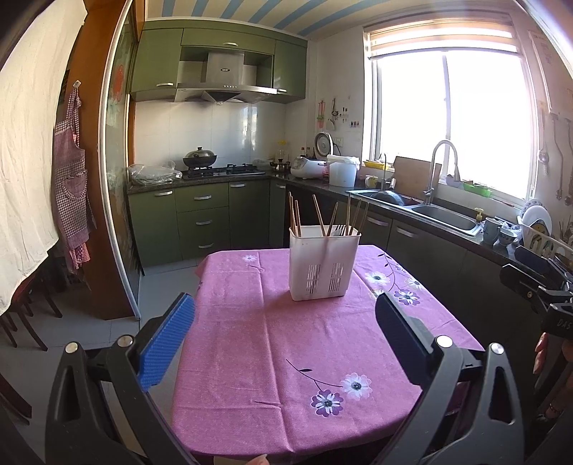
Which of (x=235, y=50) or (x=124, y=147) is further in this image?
(x=235, y=50)

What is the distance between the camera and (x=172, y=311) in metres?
0.091

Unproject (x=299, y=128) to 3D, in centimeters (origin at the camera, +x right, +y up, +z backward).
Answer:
(16.3, 116.0, -222.5)

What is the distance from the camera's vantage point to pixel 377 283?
1.780 ft

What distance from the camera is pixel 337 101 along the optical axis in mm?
1765

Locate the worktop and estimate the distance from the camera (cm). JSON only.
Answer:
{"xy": [251, 358], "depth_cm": 32.6}

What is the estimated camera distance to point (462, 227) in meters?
0.939

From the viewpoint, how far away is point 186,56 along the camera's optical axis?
1464mm

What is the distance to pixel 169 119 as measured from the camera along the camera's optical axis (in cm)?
177.3

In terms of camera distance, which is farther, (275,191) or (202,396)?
(275,191)

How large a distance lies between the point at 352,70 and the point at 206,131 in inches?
61.86

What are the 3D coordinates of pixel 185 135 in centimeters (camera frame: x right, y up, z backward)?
(-100.7, 100.8, -191.8)

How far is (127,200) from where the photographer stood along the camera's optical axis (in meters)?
1.495

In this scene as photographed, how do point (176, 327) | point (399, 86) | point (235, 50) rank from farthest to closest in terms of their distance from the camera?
point (235, 50)
point (399, 86)
point (176, 327)

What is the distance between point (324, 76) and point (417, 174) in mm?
1405

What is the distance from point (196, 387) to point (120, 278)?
3.871 feet

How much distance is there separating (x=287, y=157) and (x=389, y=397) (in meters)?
2.449

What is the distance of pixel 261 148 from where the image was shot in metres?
2.400
